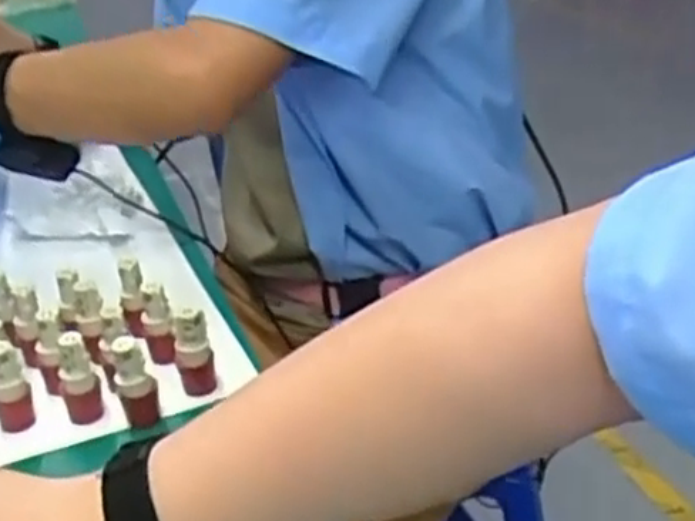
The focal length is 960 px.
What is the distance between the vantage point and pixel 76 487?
396mm

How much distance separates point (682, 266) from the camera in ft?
0.989

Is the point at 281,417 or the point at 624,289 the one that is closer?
the point at 624,289

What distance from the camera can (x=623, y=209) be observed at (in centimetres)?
33.6

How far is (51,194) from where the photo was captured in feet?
2.734

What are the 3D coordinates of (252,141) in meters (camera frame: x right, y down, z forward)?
(-0.089, -0.111, 0.893)

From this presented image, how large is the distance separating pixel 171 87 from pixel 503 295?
379 millimetres

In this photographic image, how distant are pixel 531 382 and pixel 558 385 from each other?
1.0 cm

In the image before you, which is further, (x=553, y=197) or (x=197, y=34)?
(x=553, y=197)

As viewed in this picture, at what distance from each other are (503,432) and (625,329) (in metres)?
0.070

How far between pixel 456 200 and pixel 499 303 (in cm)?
48.3

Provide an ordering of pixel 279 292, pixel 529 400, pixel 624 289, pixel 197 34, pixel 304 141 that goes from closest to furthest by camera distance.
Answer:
1. pixel 624 289
2. pixel 529 400
3. pixel 197 34
4. pixel 304 141
5. pixel 279 292

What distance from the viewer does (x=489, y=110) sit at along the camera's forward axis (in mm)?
874

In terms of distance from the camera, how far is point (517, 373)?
1.178ft

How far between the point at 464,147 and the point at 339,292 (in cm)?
17.4

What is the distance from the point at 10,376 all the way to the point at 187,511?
0.663 ft

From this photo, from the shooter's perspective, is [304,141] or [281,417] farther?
[304,141]

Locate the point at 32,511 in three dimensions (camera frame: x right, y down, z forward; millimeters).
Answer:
(-129, 103, 387)

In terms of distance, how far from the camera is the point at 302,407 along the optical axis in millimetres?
368

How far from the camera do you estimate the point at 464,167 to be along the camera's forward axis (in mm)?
841

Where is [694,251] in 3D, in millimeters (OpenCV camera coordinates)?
(107, -3, 299)

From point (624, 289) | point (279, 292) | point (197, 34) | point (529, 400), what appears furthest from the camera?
point (279, 292)

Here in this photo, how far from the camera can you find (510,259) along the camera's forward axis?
375 mm
